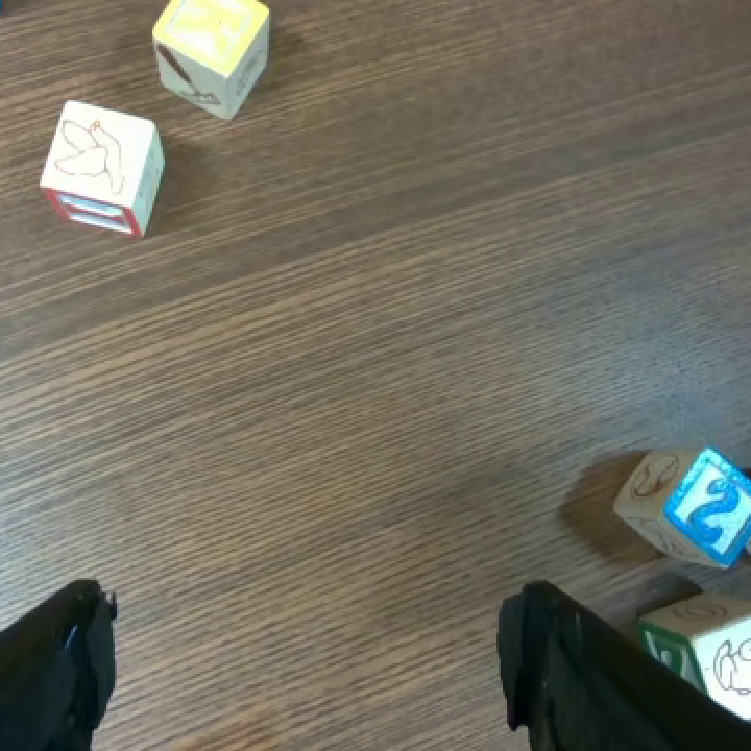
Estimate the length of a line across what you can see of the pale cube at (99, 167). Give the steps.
Real size ≈ 3.5 cm
Edges: (49, 154), (158, 183)
Apparent size = √((158 - 49)² + (183 - 154)²) = 113 px
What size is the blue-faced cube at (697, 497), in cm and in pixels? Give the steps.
Real size ≈ 3.7 cm
Edges: (662, 549), (725, 458)
Apparent size = √((725 - 662)² + (549 - 458)²) = 111 px
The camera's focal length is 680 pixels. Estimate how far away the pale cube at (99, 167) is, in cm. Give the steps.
Depth = focal length × real size / apparent size = 680 × 3.5 / 113 = 21.1 cm
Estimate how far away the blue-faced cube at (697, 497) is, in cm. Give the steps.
Depth = focal length × real size / apparent size = 680 × 3.7 / 111 = 22.7 cm
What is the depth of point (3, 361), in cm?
23.0
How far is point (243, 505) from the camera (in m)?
0.232
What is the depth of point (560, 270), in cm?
25.7
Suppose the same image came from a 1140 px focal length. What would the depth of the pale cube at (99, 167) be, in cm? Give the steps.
Depth = focal length × real size / apparent size = 1140 × 3.5 / 113 = 35.3 cm
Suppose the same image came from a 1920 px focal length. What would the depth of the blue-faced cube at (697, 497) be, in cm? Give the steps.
Depth = focal length × real size / apparent size = 1920 × 3.7 / 111 = 64.0 cm
